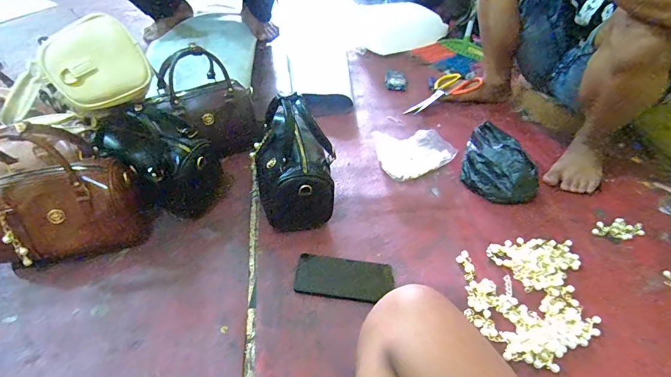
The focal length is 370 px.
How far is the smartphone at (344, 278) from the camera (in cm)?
64.1
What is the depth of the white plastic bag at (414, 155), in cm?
89.1
